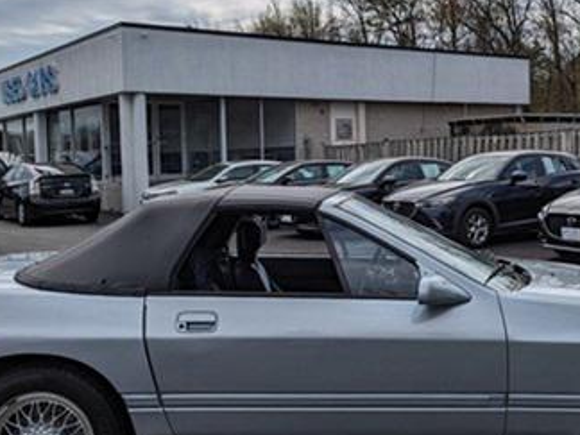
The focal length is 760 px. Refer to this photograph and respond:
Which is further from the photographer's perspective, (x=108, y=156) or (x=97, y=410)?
(x=108, y=156)

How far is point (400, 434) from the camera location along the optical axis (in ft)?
10.3

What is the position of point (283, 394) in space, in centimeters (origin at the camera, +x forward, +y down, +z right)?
(314, 72, -2)

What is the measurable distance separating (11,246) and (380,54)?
1458 cm

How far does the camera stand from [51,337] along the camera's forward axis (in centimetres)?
325

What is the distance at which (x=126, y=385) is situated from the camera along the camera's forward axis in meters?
3.20

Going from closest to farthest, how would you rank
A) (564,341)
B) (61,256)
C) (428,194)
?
(564,341)
(61,256)
(428,194)

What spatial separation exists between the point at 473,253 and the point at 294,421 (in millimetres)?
1309

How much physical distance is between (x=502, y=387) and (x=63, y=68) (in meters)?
22.4

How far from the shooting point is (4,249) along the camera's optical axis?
13485mm

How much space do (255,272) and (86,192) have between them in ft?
51.6

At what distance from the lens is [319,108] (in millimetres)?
24060

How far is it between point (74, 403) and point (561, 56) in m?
37.8

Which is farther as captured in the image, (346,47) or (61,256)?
(346,47)

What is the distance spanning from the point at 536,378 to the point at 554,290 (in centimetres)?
45

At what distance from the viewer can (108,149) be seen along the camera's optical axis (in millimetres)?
22935

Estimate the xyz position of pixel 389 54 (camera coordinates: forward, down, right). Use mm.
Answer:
(24924, -5446, 3329)

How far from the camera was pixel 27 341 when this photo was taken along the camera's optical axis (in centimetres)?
326

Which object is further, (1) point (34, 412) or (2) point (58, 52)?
(2) point (58, 52)

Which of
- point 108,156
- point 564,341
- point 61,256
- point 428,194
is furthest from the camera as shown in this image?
point 108,156

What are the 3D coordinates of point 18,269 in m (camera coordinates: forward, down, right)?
(3.85, 0.25, -1.32)

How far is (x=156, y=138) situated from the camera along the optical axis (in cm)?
2311

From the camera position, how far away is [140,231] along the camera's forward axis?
3502mm
